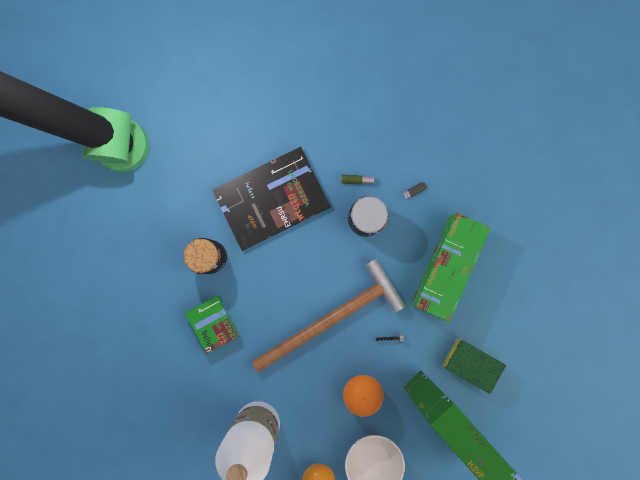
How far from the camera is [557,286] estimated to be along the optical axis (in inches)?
47.74

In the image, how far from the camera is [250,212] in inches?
47.39

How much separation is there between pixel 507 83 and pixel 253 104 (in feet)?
1.701

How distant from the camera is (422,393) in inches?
41.93

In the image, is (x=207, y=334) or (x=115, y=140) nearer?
(x=115, y=140)

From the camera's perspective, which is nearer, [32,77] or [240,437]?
[240,437]

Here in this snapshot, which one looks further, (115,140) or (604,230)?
(604,230)

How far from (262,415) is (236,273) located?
0.928 feet

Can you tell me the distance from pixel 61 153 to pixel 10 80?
380 mm

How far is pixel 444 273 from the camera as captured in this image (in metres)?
1.149

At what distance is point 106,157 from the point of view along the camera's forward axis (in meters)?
1.106

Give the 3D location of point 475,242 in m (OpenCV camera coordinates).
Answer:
(0.296, 0.005, 1.152)

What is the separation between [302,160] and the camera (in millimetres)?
1209

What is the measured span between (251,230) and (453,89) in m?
0.500

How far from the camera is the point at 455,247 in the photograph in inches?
45.33

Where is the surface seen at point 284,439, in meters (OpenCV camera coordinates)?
(-0.070, 0.395, 1.198)

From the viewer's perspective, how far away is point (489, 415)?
1200 mm
